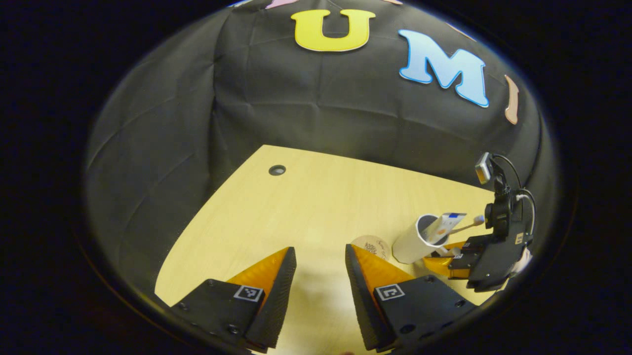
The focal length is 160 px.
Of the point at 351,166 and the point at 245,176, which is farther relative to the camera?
the point at 351,166

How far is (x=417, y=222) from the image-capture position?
0.810 ft

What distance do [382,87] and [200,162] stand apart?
961 millimetres

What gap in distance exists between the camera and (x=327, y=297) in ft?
0.700

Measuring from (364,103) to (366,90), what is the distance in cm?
6.4

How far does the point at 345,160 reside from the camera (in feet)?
1.972

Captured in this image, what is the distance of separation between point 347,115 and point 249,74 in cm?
52.4

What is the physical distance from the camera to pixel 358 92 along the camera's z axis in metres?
0.502

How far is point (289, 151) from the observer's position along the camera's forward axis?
649 millimetres

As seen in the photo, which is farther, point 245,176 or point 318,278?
point 245,176

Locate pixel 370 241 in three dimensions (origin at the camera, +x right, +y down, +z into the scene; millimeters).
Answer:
(125, 164, 318)

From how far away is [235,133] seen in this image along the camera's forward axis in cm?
81.7

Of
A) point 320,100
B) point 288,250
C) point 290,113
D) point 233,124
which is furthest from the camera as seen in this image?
point 233,124

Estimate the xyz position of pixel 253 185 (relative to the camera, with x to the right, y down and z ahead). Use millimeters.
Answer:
(-198, 22, 464)

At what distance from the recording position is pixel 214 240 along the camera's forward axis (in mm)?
293

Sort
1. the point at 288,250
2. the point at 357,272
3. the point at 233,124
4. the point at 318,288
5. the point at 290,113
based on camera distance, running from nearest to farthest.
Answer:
1. the point at 357,272
2. the point at 288,250
3. the point at 318,288
4. the point at 290,113
5. the point at 233,124

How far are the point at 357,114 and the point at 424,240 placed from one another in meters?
0.548

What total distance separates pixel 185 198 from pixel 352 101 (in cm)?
95.1

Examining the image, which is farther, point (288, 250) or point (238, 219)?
point (238, 219)

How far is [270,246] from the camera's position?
302mm

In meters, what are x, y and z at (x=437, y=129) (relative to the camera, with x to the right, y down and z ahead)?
(0.503, -0.231, 0.475)

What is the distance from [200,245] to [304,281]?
265mm

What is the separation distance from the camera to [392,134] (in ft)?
1.869
